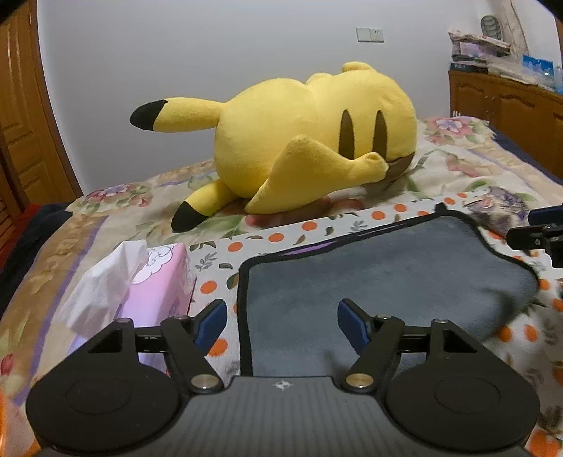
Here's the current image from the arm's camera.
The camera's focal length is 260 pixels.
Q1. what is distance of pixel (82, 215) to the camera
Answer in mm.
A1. 533 millimeters

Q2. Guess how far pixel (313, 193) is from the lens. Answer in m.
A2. 0.380 meters

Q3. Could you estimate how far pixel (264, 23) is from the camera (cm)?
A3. 102.8 centimeters

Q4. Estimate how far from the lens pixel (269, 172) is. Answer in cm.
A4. 38.6 centimeters

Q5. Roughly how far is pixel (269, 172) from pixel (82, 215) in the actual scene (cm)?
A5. 52.8 centimeters

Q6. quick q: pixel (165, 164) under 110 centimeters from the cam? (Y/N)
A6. N

